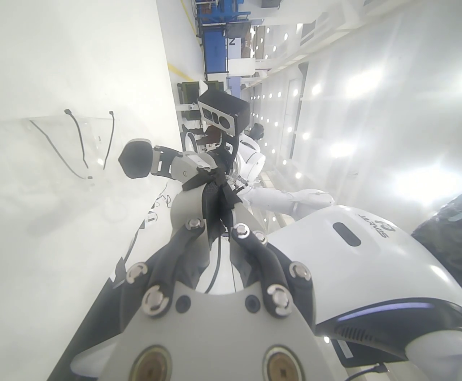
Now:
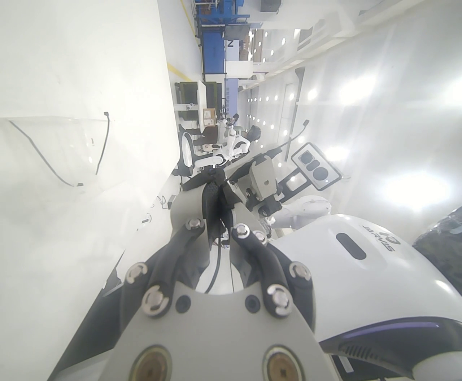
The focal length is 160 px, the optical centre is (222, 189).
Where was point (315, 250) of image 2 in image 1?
[313, 239]
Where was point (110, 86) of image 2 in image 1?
[115, 87]
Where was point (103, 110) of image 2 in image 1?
[108, 110]
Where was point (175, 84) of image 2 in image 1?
[177, 85]
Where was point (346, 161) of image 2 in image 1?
[352, 156]
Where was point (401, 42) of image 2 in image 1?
[409, 31]
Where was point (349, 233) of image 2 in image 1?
[345, 222]
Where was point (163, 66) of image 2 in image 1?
[164, 68]
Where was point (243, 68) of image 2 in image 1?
[246, 65]
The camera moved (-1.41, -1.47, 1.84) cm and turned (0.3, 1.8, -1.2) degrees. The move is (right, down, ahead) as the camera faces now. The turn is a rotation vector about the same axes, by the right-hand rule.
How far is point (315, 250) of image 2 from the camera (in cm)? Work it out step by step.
In image 1: (313, 239)
Lens distortion: small
With the camera's turn undone = (313, 239) rotated by (-0.3, -1.8, 1.2) degrees = (306, 241)
Disparity in x = 306 - 315 = -9 px, too small to triangulate
Depth ≈ 38.1 cm
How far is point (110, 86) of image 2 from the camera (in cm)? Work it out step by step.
In image 1: (115, 87)
Lens distortion: small
With the camera's turn undone = (115, 87) rotated by (-0.3, -1.8, 1.2) degrees = (110, 84)
Disparity in y = 84 - 86 = -2 px, too small to triangulate
Depth ≈ 30.2 cm
